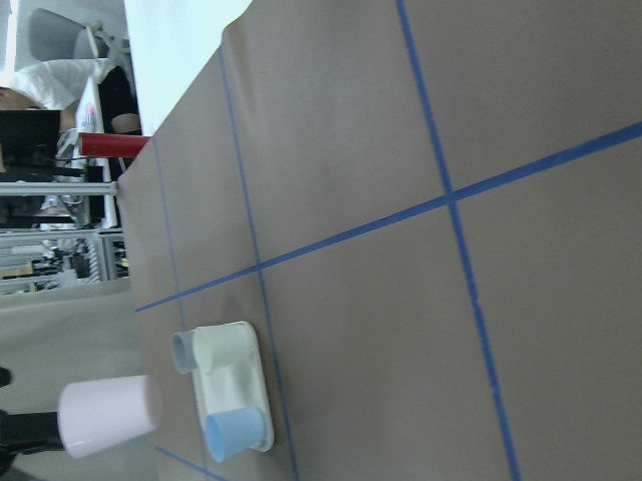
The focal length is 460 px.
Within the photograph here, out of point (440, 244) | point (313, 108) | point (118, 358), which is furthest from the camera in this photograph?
point (118, 358)

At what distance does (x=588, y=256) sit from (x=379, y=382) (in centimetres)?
28.7

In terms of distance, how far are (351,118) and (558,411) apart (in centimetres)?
37.3

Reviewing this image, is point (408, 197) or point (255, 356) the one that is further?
point (255, 356)

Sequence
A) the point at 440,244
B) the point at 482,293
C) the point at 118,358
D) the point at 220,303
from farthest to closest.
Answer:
the point at 118,358
the point at 220,303
the point at 440,244
the point at 482,293

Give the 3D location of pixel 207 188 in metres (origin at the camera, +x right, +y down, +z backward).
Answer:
(-0.225, -0.098, -0.908)

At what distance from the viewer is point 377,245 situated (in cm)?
53.7

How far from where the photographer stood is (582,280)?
359 millimetres

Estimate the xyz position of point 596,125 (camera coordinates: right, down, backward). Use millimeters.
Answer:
(203, -84, -343)

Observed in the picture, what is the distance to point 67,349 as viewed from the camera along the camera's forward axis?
5.783 feet

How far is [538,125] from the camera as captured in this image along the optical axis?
37.7 centimetres

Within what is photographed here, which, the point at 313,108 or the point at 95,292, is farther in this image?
the point at 95,292

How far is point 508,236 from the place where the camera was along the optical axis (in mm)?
406

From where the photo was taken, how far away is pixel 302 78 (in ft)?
2.07

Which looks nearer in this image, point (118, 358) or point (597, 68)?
point (597, 68)

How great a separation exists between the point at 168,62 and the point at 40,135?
1.06 meters

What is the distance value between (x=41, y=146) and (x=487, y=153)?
84.74 inches

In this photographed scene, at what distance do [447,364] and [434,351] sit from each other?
19mm

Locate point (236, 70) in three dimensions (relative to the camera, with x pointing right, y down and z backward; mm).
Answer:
(-144, -282, -777)

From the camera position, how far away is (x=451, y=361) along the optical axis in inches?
18.28

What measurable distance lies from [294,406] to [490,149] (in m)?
0.49

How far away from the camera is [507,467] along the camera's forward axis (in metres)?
0.42

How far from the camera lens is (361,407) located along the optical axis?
58.1cm
